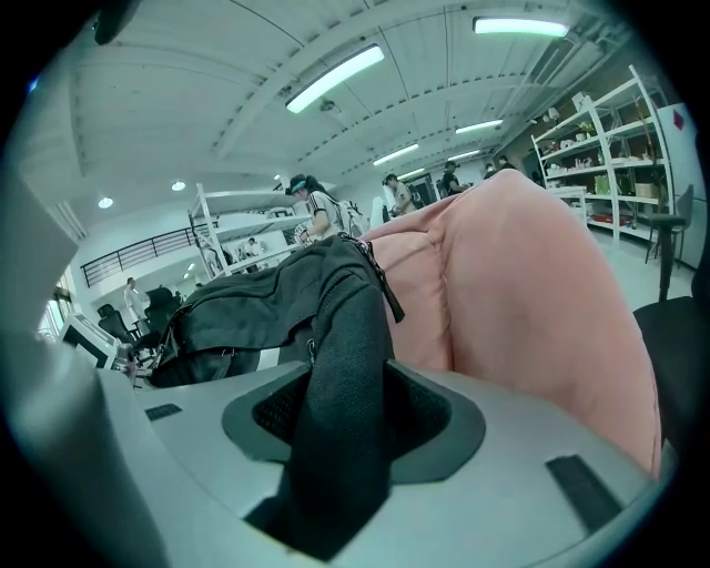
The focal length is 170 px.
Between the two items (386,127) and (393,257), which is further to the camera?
(386,127)

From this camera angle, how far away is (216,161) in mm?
1862

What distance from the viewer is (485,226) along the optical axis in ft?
0.427

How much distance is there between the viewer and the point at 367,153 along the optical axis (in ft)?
12.751

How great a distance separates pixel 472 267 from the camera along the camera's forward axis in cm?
13.5

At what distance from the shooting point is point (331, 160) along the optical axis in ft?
12.056

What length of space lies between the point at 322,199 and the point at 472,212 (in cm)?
125.9

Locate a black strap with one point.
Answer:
(350, 355)

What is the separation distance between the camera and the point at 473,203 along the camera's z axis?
0.483 ft

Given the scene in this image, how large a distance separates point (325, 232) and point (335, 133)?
293.7 centimetres

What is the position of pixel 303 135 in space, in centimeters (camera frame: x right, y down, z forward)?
(-93.2, -265.1, 240.8)

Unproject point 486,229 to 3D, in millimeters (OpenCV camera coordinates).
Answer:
(123, -49, 129)

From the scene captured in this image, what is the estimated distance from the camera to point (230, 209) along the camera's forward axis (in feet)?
6.257

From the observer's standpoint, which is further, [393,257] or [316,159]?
[316,159]

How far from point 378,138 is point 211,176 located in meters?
3.698

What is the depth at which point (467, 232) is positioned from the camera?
0.146m

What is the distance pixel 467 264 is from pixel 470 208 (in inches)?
2.53

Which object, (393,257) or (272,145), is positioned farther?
(272,145)
